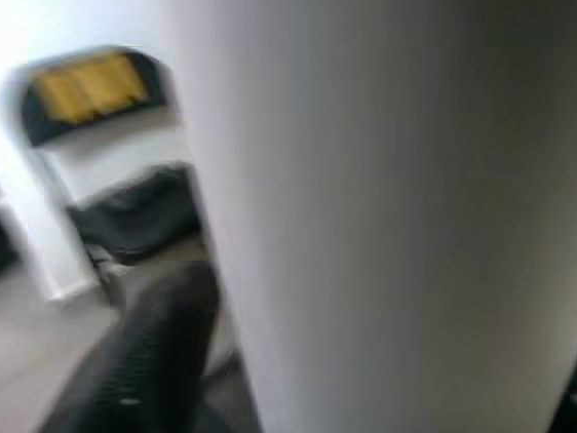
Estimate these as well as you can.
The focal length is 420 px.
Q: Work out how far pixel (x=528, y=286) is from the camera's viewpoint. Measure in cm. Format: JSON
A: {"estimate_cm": 6.2}
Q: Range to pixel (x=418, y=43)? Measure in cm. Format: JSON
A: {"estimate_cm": 4.5}
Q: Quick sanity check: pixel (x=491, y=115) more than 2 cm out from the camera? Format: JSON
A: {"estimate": true}
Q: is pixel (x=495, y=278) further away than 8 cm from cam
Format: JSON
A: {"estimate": false}
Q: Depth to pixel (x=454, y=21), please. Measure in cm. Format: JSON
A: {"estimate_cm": 4.4}
